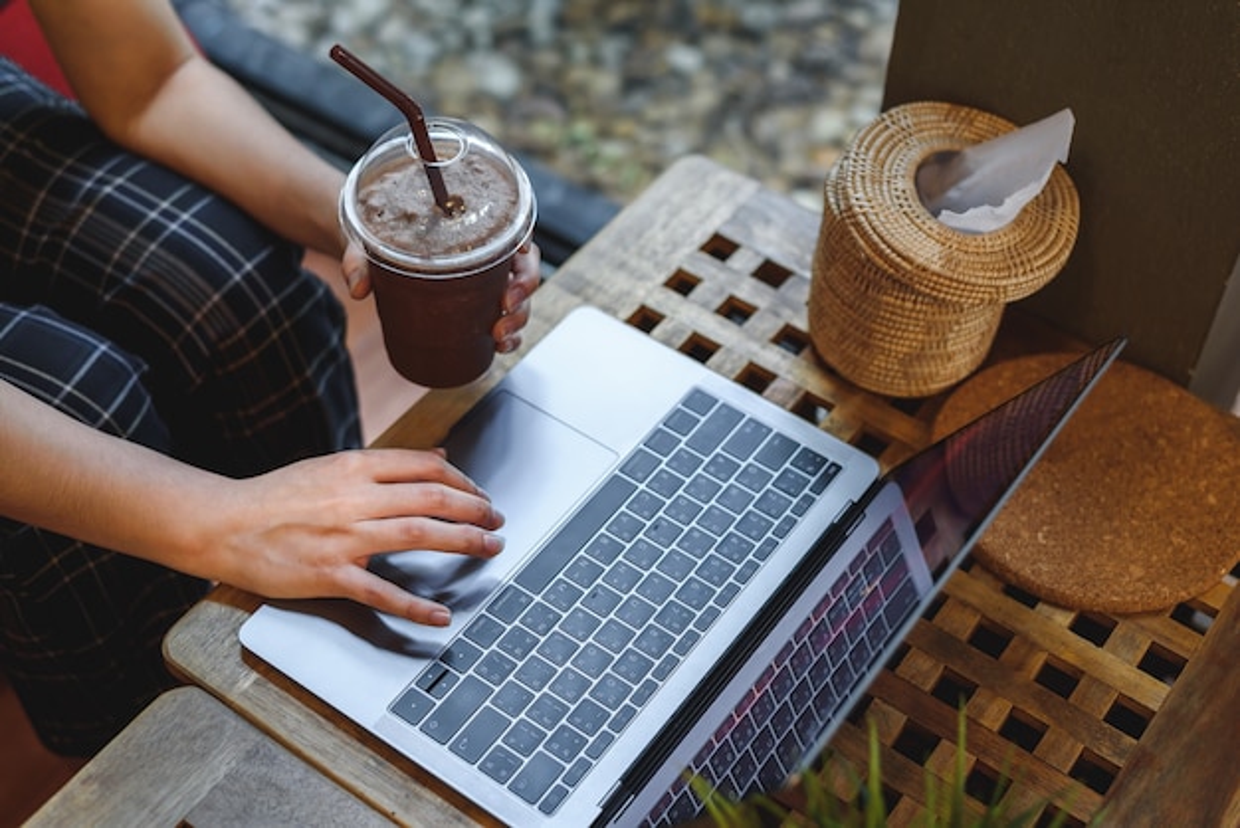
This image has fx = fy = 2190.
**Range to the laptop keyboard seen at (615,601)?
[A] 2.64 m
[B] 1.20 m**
B

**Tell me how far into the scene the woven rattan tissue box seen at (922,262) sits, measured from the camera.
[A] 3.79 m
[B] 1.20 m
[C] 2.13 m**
B

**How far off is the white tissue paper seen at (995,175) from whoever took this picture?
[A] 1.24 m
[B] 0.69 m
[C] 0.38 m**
A

